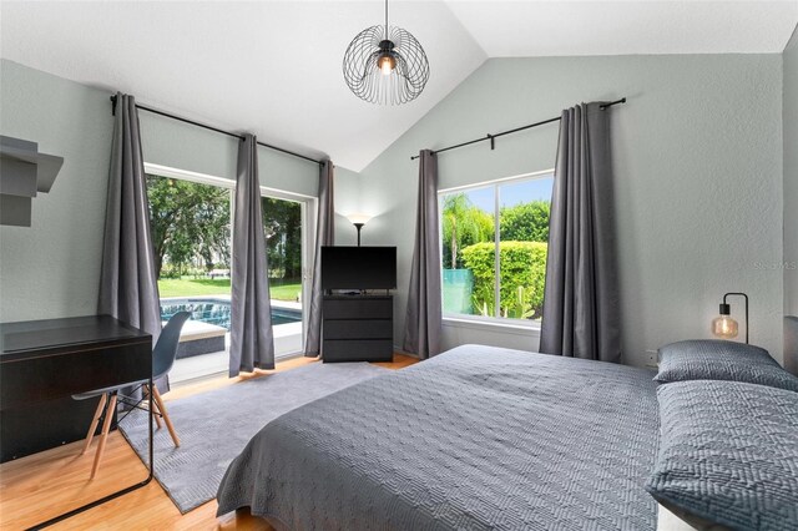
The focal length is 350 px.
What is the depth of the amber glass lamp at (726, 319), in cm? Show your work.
Endpoints: (730, 291), (730, 339)
Physical span ≈ 28.8 cm
Span in the image = 339 - 291 = 48 px
Distance from the camera = focal length · physical span / span in the image = 350 · 28.8 / 48 = 210.0 cm
